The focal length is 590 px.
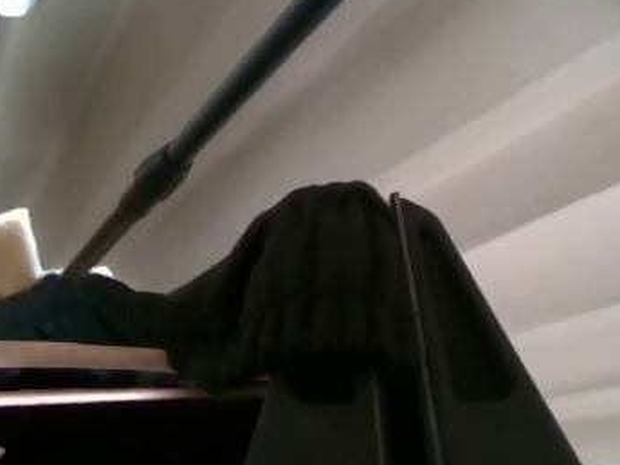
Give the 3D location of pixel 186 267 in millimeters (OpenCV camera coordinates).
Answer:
(-213, 60, 1021)

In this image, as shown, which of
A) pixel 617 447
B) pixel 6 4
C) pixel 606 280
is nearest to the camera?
pixel 6 4

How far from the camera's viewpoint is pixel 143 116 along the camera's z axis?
734 millimetres

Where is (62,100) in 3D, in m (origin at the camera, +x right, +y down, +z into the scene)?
(-0.346, -0.186, 0.830)

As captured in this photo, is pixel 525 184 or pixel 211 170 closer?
pixel 525 184

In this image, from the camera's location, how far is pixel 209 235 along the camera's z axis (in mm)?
935

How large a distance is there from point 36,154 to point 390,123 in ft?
2.000

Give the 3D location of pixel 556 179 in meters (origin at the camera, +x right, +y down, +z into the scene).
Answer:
(0.258, -0.056, 0.601)

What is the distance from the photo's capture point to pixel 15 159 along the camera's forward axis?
0.934 m

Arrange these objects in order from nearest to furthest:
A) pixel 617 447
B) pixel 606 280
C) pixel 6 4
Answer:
pixel 6 4, pixel 606 280, pixel 617 447

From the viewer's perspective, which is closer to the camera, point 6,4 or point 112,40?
point 6,4

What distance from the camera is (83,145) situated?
879 mm

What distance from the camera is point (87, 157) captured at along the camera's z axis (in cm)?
88.1

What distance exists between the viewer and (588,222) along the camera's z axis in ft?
2.073

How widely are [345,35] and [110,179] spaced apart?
1.399 ft

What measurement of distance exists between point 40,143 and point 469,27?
2.268 feet

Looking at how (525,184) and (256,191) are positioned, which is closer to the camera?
(525,184)

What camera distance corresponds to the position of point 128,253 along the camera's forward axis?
1.113 metres

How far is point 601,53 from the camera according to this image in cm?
48.3

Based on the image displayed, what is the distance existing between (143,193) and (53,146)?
1.898 ft

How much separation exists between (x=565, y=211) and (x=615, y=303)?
0.588 feet

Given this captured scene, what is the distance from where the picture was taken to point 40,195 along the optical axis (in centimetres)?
106.1

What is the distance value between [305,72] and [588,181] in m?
0.327
